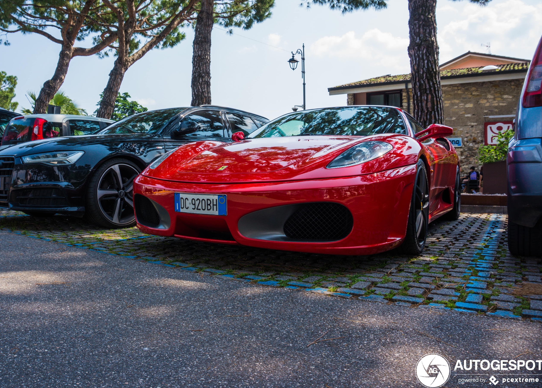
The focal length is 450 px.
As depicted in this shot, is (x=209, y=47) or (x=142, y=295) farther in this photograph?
(x=209, y=47)

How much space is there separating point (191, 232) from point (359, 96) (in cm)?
1900

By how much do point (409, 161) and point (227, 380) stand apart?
1996 mm

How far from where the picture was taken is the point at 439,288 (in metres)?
2.43

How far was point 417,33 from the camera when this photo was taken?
7565 millimetres

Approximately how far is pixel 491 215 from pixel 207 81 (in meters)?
6.38

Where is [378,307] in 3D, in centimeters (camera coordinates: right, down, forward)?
(51, 54, 212)

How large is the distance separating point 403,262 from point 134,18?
14.3m

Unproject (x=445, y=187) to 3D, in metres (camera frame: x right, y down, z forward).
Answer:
(1.74, -0.07, 4.47)

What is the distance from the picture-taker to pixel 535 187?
2.59 meters

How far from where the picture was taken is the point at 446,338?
1751mm

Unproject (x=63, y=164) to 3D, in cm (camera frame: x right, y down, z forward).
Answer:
(-193, -27, 416)

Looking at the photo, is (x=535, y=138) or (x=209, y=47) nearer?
(x=535, y=138)

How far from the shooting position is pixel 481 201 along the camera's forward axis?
23.5 ft

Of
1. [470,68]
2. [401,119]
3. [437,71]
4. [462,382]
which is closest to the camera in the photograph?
[462,382]

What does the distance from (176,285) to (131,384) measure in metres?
1.07

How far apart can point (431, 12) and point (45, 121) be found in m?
6.45

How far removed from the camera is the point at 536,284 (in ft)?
8.22

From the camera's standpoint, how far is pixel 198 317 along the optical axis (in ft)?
6.48

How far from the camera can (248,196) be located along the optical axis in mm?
2672

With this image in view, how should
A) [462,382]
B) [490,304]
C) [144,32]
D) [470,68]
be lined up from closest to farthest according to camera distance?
[462,382]
[490,304]
[144,32]
[470,68]

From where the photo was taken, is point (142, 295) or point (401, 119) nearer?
point (142, 295)

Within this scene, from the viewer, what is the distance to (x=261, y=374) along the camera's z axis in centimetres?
147
